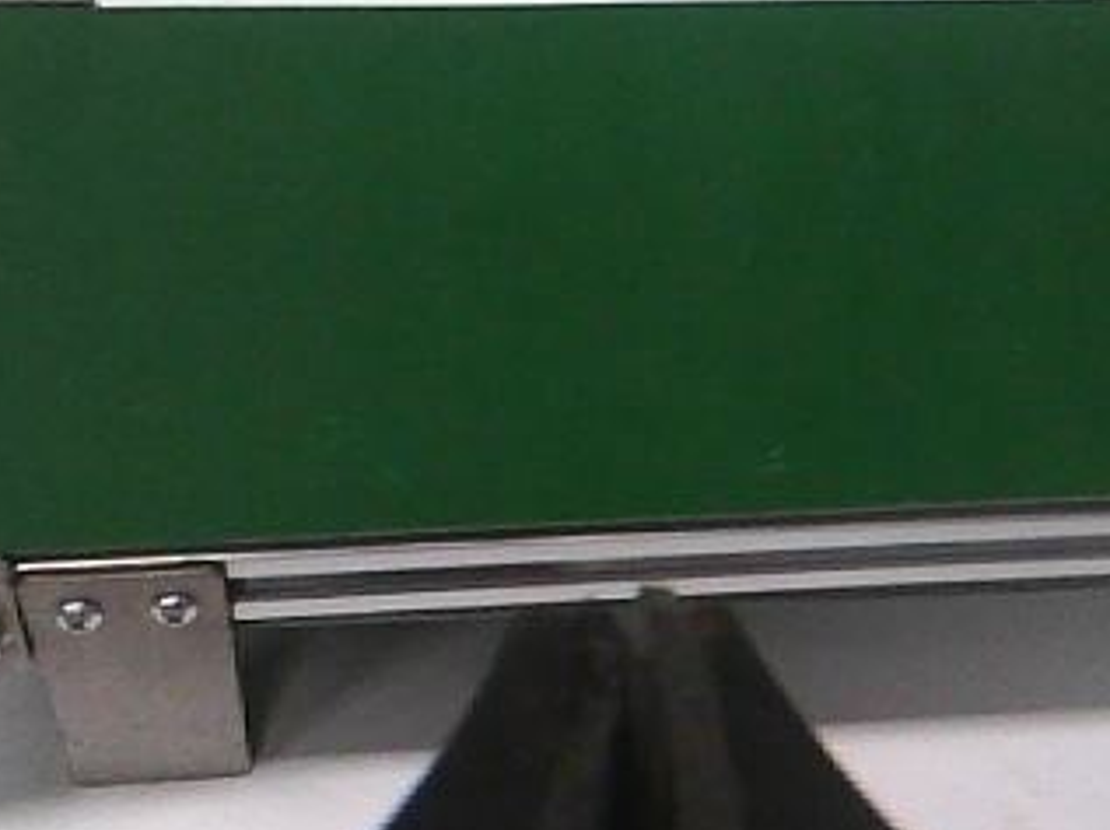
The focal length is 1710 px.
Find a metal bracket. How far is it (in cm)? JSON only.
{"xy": [138, 635], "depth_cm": 29.7}
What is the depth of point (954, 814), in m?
0.343
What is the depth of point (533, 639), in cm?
11.0
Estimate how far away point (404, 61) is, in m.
0.381
